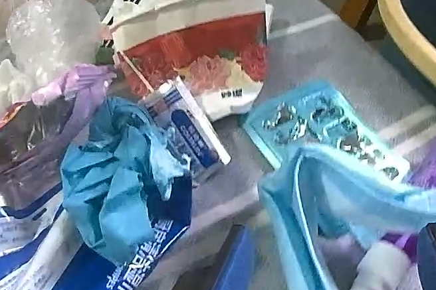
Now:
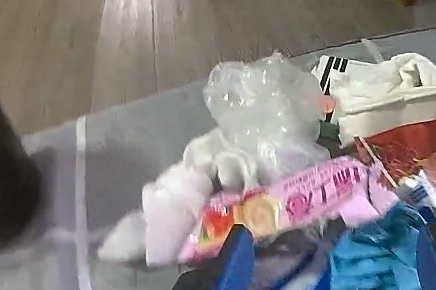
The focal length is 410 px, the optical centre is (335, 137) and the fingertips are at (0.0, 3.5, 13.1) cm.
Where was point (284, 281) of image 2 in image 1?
[53, 191]
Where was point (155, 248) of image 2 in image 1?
out of view
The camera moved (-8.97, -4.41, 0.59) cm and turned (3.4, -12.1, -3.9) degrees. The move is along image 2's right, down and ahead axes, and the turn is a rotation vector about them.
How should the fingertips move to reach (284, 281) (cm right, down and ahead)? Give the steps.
Same point in image 1: (53, 191)
Lens distortion: too large to triangulate
Depth by eye ≈ 20.3 cm
Right of the camera ≈ -2.7 cm
Down from the camera ≈ 7.5 cm
Offset = (right, down, depth) - fingertips = (-2.7, 7.5, 20.3) - (0.0, 3.5, 13.1) = (-2.7, 4.0, 7.2) cm
Would closing now pinch that exact spot? no
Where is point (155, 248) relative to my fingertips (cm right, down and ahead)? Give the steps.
Same point in image 1: out of view, so can't triangulate
Depth by eye ≈ 18.9 cm
Right of the camera ≈ -9.2 cm
Down from the camera ≈ 5.7 cm
Offset = (right, down, depth) - fingertips = (-9.2, 5.7, 18.9) - (0.0, 3.5, 13.1) = (-9.2, 2.2, 5.8) cm
Would closing now pinch that exact spot? no
